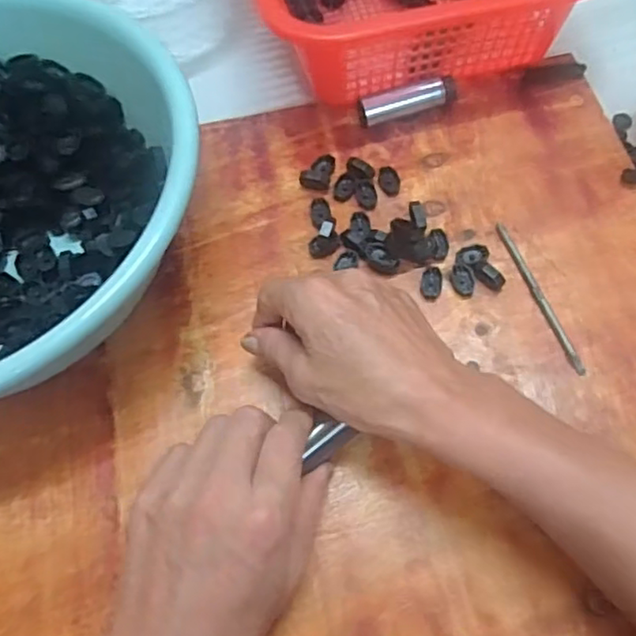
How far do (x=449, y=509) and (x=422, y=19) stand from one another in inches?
12.63

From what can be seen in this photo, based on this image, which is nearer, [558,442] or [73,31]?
[558,442]

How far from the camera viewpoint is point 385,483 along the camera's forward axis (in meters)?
0.366

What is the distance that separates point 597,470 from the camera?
0.274m

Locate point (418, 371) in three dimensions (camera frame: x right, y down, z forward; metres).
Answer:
(0.050, 0.026, 0.309)

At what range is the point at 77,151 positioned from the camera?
441mm

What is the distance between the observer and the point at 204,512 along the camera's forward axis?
0.292m

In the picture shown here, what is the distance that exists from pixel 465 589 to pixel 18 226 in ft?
1.212

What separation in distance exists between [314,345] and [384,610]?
0.489 ft

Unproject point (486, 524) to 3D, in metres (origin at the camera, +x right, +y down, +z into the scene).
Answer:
(0.096, 0.117, 0.353)

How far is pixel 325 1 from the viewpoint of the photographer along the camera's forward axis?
52.0 centimetres

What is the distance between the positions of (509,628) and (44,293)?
1.130 feet

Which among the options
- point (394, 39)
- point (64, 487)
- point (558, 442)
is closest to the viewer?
point (558, 442)

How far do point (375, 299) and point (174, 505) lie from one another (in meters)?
0.142

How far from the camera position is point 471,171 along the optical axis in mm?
453

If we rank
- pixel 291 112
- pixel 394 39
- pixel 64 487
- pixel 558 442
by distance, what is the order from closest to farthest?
pixel 558 442
pixel 64 487
pixel 394 39
pixel 291 112

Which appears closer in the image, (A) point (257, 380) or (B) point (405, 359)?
(B) point (405, 359)

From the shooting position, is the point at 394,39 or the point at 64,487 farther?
the point at 394,39

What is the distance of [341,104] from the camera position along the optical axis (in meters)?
0.483

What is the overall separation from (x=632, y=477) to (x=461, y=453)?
0.076m

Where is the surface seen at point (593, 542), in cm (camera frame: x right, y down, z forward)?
(12.2, 9.9, 27.1)

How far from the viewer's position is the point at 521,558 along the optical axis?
342mm

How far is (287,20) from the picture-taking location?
1.333ft
